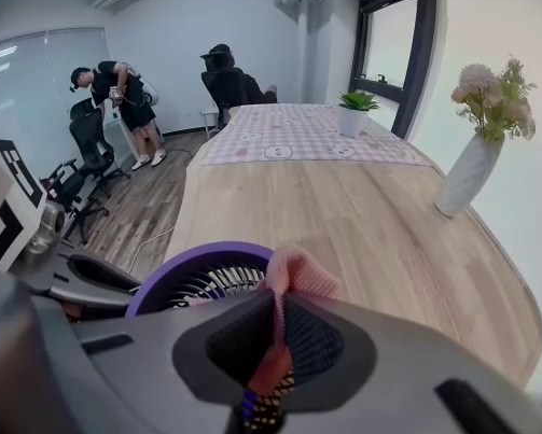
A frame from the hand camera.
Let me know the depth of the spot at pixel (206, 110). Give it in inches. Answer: Approx. 97.0 in.
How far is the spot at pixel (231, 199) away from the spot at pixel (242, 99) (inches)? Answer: Approx. 56.0 in.
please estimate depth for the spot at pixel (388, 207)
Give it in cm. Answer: Approx. 26.7 cm.
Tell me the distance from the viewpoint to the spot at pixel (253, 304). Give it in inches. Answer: Approx. 3.4 in.
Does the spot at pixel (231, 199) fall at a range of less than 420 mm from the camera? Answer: Yes.
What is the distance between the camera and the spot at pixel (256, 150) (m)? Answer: Approx. 0.438 m.
